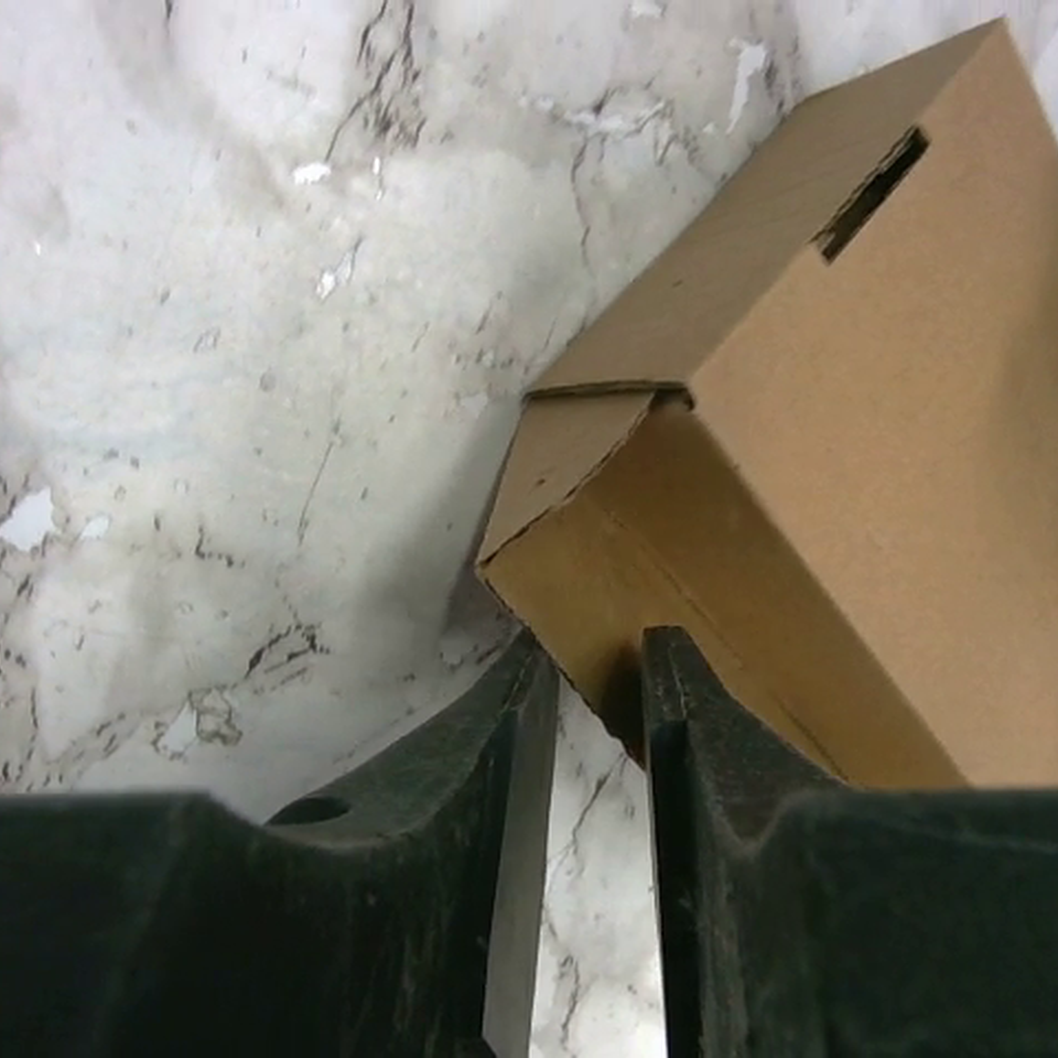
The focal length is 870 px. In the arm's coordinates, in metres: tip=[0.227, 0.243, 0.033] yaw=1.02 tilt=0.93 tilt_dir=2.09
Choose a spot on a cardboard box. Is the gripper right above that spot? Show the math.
Cardboard box: pixel (854, 446)
Where the gripper would land: (601, 639)
Error right in the image ≈ 0.027 m
Error up in the image ≈ 0.033 m
Image right, in the arm's axes = (cos(yaw), sin(yaw)) = (cos(1.02), sin(1.02)) = (0.523, 0.852)
Image up, in the arm's axes = (-sin(yaw), cos(yaw)) = (-0.852, 0.523)
Move = error right × image right + error up × image up = 0.027 × (0.523, 0.852) + 0.033 × (-0.852, 0.523) = (-0.014, 0.040) m
Goal = tip + move = (0.227, 0.243) + (-0.014, 0.040) = (0.213, 0.283) m
Length of the move = √((-0.014)² + 0.040²) = 0.042 m
Lined up (within 0.02 m)? 0.042 ≥ 0.02, so no
